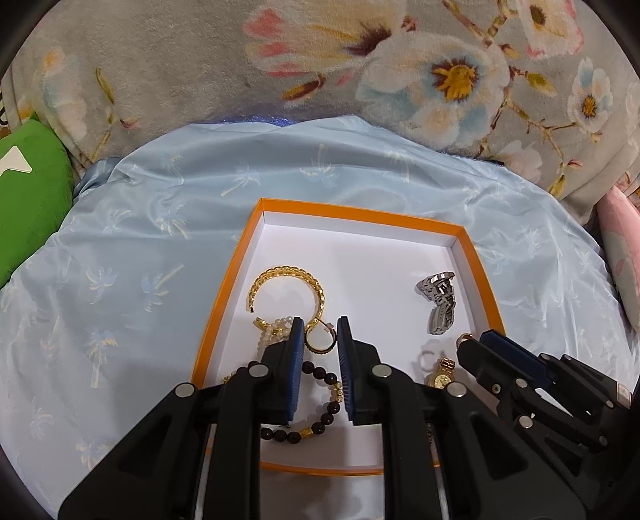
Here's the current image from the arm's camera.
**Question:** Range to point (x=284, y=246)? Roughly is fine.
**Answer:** Approx. 22 cm

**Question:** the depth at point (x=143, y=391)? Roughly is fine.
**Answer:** Approx. 12 cm

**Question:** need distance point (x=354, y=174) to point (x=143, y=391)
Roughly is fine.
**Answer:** Approx. 27 cm

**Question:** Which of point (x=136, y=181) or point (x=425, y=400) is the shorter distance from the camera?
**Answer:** Point (x=425, y=400)

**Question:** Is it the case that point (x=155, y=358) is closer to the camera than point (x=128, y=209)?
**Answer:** Yes

